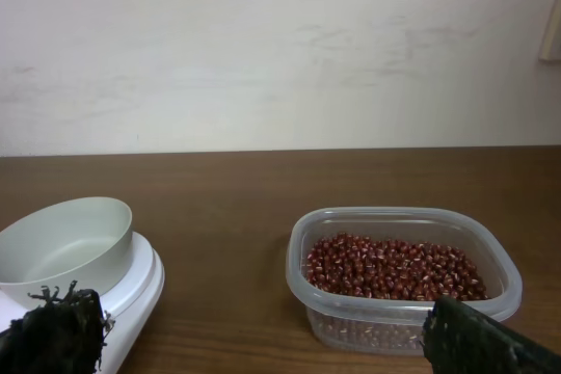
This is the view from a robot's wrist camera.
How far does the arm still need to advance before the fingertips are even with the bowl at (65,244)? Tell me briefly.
Still 209 mm.

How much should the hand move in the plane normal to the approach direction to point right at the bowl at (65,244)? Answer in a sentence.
Go 206 mm to the left and 123 mm down.

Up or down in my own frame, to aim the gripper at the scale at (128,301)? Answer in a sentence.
It's down in the gripper's frame.

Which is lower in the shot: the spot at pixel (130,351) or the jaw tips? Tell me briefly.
The spot at pixel (130,351) is lower in the shot.

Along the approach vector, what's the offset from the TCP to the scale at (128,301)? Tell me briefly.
Something like 146 mm.

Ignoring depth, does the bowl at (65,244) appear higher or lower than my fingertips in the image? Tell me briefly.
The bowl at (65,244) is higher in the image.

